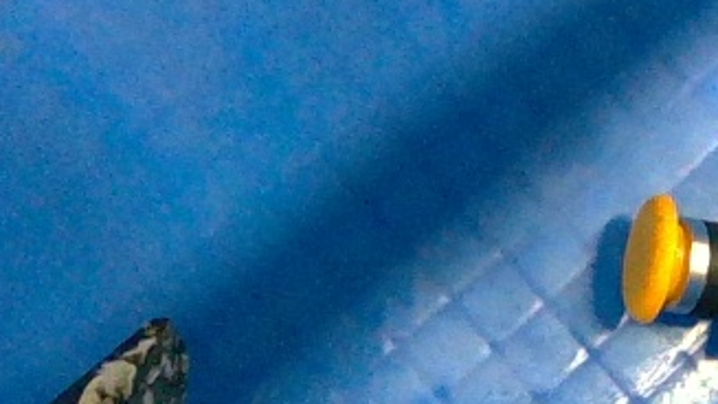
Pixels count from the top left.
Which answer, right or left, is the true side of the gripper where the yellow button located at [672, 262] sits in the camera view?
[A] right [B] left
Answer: A
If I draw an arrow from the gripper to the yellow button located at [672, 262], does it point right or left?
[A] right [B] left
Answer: A
